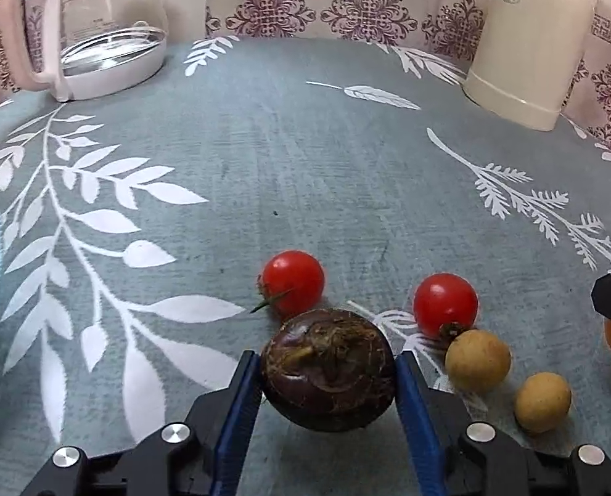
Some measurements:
The estimated depth of the dark purple-brown mangosteen near (330, 378) from the camera is 10.1 centimetres.
From the viewpoint of this photo, the surface at (400, 358) is 11.1 centimetres away.
The front-to-back separation from the surface at (291, 484) back to the surface at (560, 175) is 17.0 centimetres.
Ranking the surface at (283, 231) and the grey-blue tablecloth near (330, 184) by depth, the farther comes out as the grey-blue tablecloth near (330, 184).
The 3D distance between the surface at (164, 217) and the grey-blue tablecloth near (330, 184) comes to 10.2 centimetres.
The surface at (433, 213) and the surface at (57, 118) differ in depth, and the closer of them is the surface at (433, 213).
